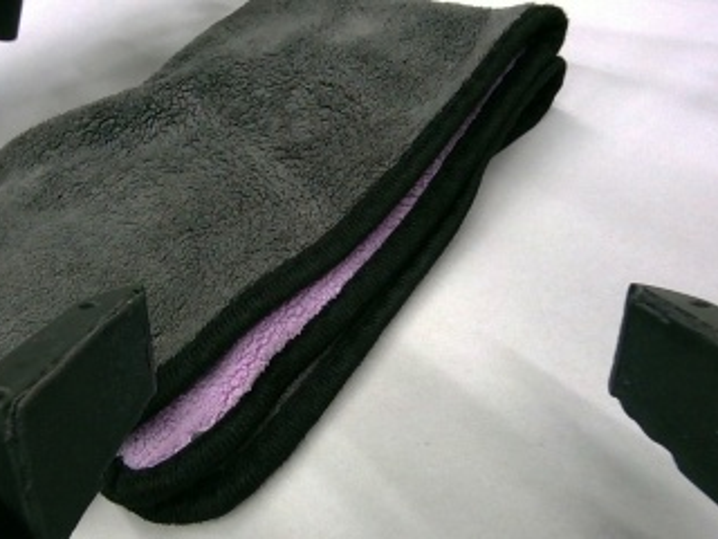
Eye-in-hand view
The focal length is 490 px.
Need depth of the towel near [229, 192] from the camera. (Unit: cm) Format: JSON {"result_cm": 15.6}
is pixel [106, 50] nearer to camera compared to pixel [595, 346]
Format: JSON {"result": false}
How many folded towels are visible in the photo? There is one folded towel visible.
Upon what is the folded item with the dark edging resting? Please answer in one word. Surface
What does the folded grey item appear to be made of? It appears to be made of a soft, fleecy fabric.
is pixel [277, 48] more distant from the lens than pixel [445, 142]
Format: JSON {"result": true}
